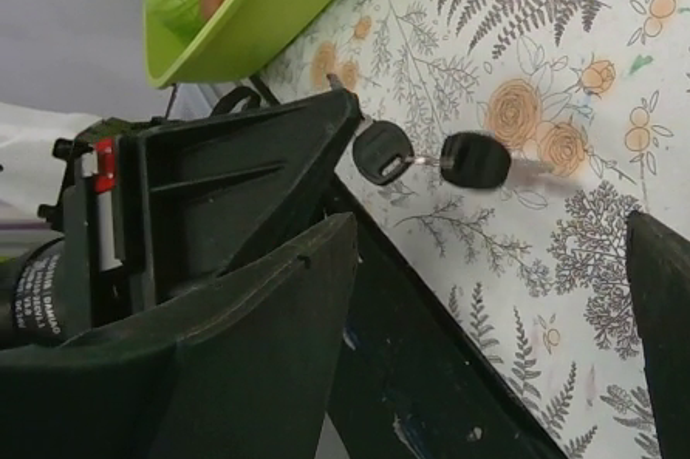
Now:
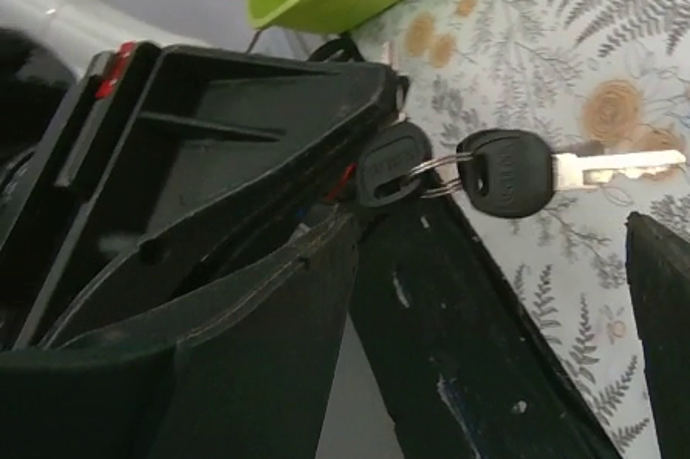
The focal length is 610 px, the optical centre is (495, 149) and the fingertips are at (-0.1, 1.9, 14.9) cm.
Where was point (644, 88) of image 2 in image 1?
[539, 84]
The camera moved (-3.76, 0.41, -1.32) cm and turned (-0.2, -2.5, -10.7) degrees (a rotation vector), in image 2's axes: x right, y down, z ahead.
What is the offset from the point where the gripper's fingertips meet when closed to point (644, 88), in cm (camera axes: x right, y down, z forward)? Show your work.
Same point in image 1: (539, 84)
Lens distortion: small
With the camera's turn undone = (539, 84) rotated by (0.2, 2.5, 10.7) degrees = (577, 93)
Disparity in x = 577 - 644 = -67 px
Pixels from centre = 577 - 495 = 82 px
Depth = (focal length · move right - pixels from centre · move ahead) / disparity = (610 · (-3.76) - 82 · (-1.32)) / (-67) = (-2293.6 - (-108.24)) / (-67) = -2185.36 / (-67) = 32.6 cm
Right of the camera = (x - centre x) · depth / focal length = (644 - 495) · 32.6 / 610 = 8.0 cm
Down from the camera = (y - centre y) · depth / focal length = (88 - 149) · 32.6 / 610 = -3.3 cm
Offset = (right, down, depth) - fingertips = (8.0, -3.3, 32.6) - (-0.1, 1.9, 14.9) = (8.1, -5.2, 17.7) cm
Between the fingers? no
